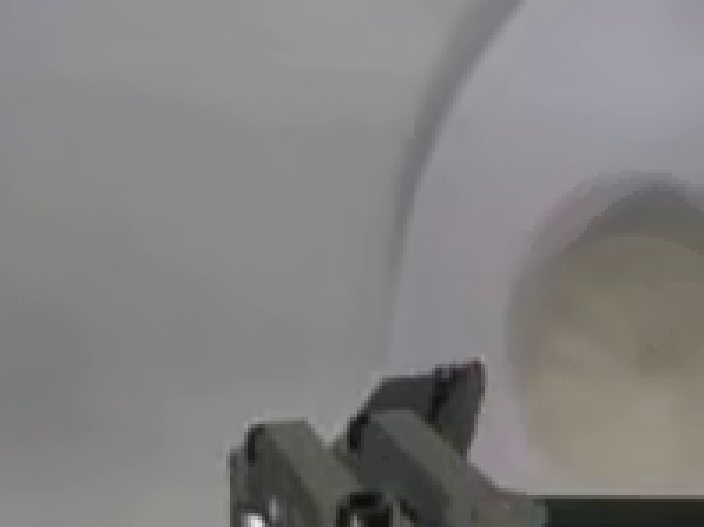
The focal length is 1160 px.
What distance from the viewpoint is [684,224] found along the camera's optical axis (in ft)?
1.18

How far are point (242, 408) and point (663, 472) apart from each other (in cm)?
13.4

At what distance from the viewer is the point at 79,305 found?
1.284 feet

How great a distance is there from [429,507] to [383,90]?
23.0 cm

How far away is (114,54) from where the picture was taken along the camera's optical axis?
1.273 ft

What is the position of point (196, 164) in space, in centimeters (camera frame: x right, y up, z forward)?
(-4.6, 3.2, 38.5)

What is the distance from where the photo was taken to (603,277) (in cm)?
33.2

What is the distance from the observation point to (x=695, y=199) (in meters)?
0.36

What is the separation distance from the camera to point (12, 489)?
1.297 ft

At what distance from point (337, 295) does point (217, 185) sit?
0.05 metres

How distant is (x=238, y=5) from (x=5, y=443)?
15.0 cm

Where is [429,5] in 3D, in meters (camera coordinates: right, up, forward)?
(0.025, 0.083, 0.374)

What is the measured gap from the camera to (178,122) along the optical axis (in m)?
0.39

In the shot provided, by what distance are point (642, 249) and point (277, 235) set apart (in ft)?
0.38

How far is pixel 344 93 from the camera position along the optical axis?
37.8 centimetres

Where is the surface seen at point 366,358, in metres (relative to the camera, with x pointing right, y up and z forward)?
(0.006, -0.029, 0.380)

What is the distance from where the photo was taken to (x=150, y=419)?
389mm
